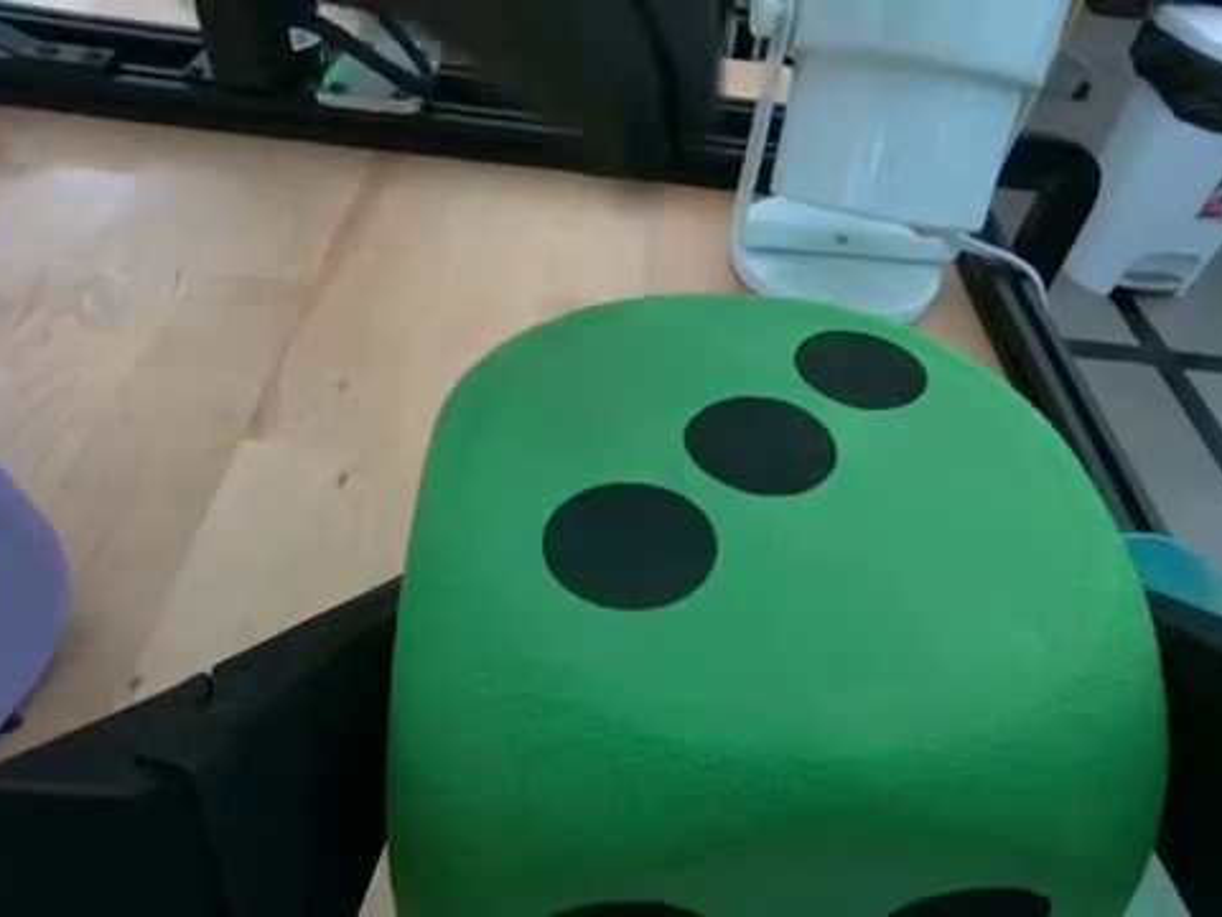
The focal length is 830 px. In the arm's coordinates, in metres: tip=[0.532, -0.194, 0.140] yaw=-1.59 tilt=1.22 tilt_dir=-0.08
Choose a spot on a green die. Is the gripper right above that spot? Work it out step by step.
Green die: pixel (780, 676)
Going straight down, the gripper lands at: (746, 605)
Offset right in the picture ≈ -0.004 m
Offset up in the picture ≈ -0.029 m
Picture right, in the arm's axes = (cos(yaw), sin(yaw)) = (cos(-1.59), sin(-1.59)) = (-0.019, -1.000)
Picture up, in the arm's axes = (-sin(yaw), cos(yaw)) = (1.000, -0.019)
Move = offset right × picture right + offset up × picture up = -0.004 × (-0.019, -1.000) + (-0.029) × (1.000, -0.019) = (-0.029, 0.005) m
New position = tip + move = (0.532, -0.194) + (-0.029, 0.005) = (0.503, -0.189) m
Distance to move = √((-0.029)² + 0.005²) = 0.029 m
Lined up (within 0.02 m)? 0.029 ≥ 0.02, so no
